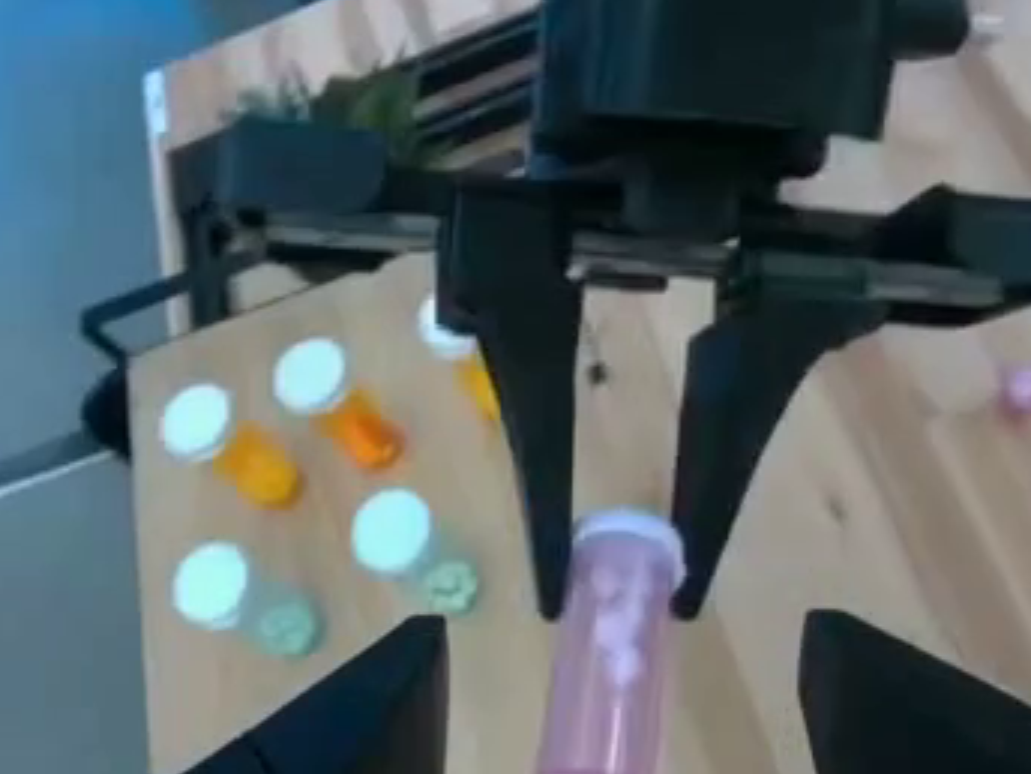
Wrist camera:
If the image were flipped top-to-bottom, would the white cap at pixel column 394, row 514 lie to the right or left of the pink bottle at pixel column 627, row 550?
left
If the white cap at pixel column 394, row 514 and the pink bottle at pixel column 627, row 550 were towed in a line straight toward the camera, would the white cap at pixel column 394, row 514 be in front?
no
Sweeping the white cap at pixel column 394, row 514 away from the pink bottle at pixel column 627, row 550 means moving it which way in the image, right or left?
left
